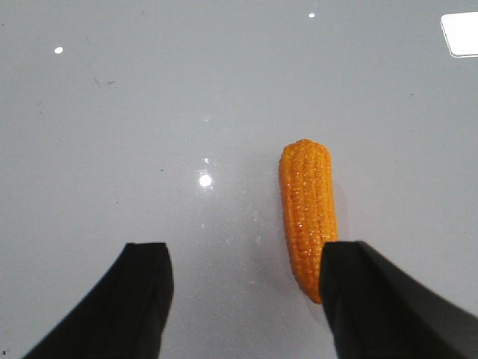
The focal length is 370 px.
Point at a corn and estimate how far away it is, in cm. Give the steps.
Location: (306, 162)
Edges: (302, 140), (316, 302)
Span in pixels = sqrt((316 - 302)**2 + (302 - 140)**2) = 163 px
Physical span ~ 13.4 cm
Distance from the camera = focal length * physical span / span in pixels = 370 * 13.4 / 163 = 30.4 cm
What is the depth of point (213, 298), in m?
0.308
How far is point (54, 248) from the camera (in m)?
0.353
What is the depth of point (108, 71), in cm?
47.5
